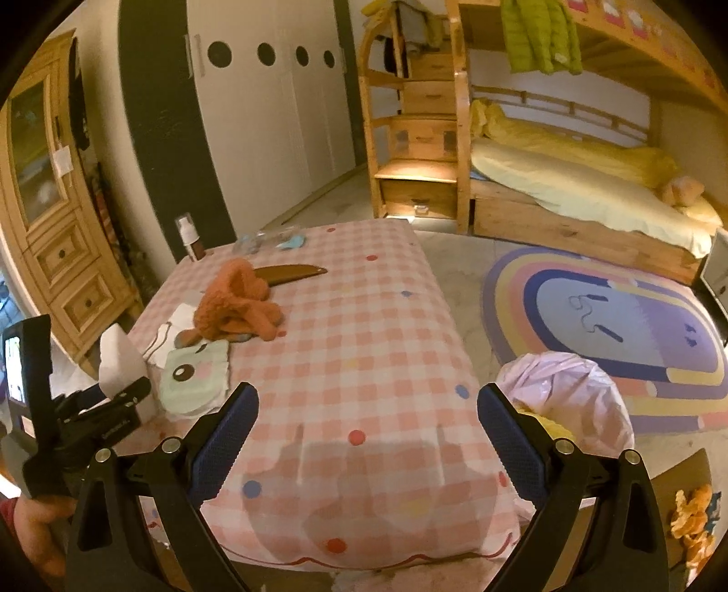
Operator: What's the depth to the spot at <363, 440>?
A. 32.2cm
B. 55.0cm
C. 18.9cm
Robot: C
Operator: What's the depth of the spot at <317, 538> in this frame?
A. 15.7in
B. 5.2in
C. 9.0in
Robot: B
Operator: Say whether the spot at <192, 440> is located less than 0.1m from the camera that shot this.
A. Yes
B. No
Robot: A
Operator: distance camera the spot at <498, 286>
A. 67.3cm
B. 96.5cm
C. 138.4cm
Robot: B
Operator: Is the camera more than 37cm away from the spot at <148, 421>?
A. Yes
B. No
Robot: B
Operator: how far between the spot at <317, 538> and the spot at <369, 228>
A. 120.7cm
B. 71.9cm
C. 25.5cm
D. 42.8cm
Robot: D
